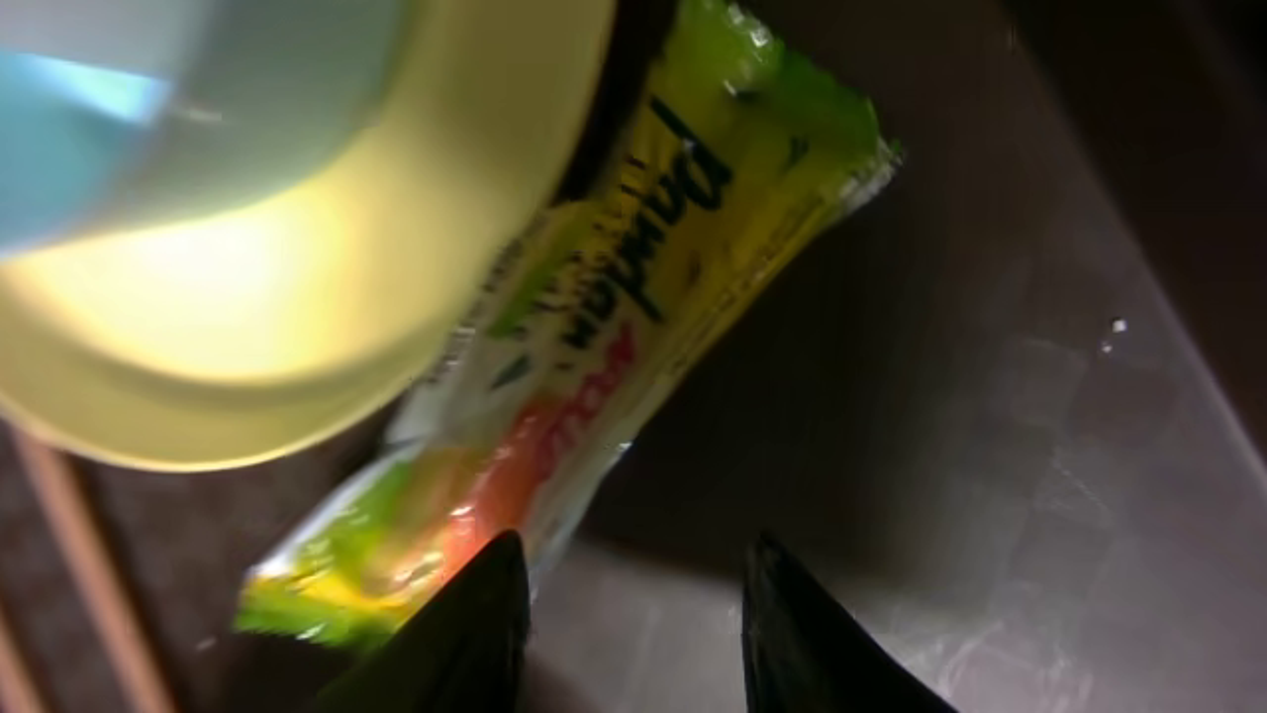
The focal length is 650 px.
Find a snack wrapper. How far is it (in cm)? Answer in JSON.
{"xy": [592, 357], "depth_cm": 10.0}
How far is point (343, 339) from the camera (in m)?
0.122
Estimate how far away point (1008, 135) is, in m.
0.094
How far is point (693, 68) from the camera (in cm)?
9.0
